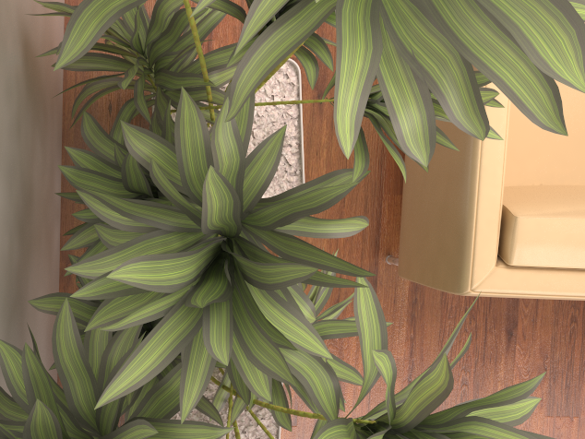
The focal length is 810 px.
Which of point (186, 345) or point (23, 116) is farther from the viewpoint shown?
point (23, 116)

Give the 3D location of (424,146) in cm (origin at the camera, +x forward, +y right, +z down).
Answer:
(123, 20, -11)

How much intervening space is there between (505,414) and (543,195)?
0.82m

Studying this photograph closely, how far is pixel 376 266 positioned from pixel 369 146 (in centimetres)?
40

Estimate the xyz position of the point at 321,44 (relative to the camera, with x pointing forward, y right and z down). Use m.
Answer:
(1.71, 0.06, -0.36)

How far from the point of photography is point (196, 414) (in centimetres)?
238

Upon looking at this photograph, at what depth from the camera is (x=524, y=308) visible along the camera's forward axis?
2.79 meters

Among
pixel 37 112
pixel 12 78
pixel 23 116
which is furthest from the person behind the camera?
pixel 37 112

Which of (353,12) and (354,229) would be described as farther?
(354,229)

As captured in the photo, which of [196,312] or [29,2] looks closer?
[196,312]

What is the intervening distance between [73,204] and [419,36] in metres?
1.70

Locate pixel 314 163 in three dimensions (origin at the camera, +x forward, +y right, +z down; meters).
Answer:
(2.69, 0.07, -0.18)

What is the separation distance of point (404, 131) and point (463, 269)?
33.2 inches

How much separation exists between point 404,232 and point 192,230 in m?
1.10

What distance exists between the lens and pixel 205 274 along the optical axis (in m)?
1.34

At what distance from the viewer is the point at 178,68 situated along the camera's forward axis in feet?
7.15

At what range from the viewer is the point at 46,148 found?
2316 millimetres

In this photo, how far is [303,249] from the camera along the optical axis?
1.50 meters

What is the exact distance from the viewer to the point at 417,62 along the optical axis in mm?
1153

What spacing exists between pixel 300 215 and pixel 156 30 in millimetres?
738

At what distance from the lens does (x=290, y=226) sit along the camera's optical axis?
65.3 inches

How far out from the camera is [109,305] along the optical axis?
1.36m

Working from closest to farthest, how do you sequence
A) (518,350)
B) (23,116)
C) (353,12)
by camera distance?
(353,12), (23,116), (518,350)
